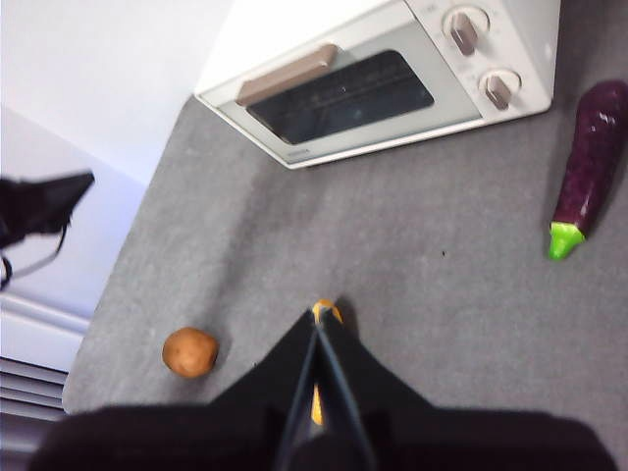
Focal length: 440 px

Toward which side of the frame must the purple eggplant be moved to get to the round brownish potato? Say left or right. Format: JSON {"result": "left"}
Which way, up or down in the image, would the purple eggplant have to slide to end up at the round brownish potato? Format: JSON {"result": "down"}
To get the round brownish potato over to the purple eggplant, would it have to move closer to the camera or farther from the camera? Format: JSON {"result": "closer"}
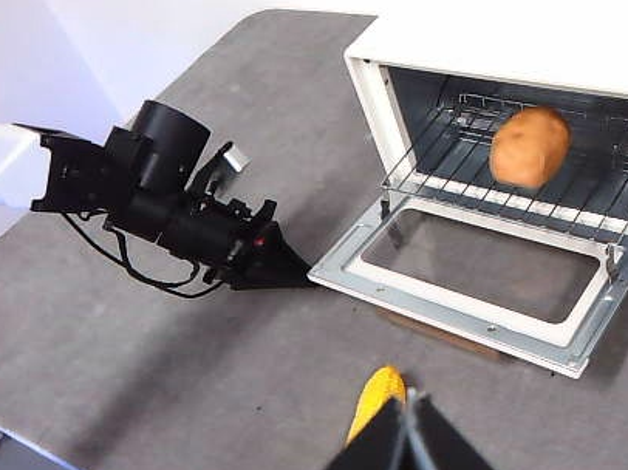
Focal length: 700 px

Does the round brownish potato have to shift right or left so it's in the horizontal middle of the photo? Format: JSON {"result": "left"}
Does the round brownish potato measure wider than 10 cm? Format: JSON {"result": false}
